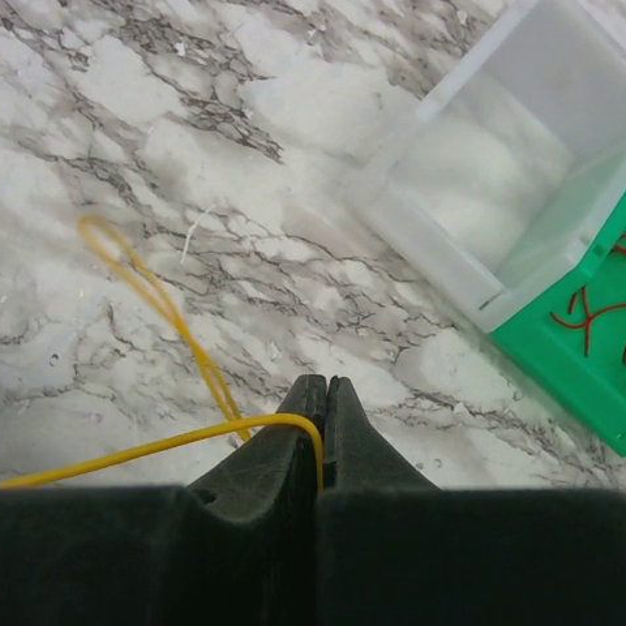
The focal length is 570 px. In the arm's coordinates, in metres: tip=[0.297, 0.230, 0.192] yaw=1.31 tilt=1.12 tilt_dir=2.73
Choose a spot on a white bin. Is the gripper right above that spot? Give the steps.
White bin: pixel (489, 188)
Spot straight below the gripper: (246, 418)
Offset right in the picture ≈ 0.160 m
Offset up in the picture ≈ 0.157 m
Picture right, in the arm's axes = (cos(yaw), sin(yaw)) = (cos(1.31), sin(1.31)) = (0.258, 0.966)
Picture up, in the arm's axes = (-sin(yaw), cos(yaw)) = (-0.966, 0.258)
Move = offset right × picture right + offset up × picture up = 0.160 × (0.258, 0.966) + 0.157 × (-0.966, 0.258) = (-0.110, 0.195) m
Goal = tip + move = (0.297, 0.230) + (-0.110, 0.195) = (0.187, 0.425) m
Length of the move = √((-0.110)² + 0.195²) = 0.224 m
Lined up (within 0.02 m)? 0.224 ≥ 0.02, so no
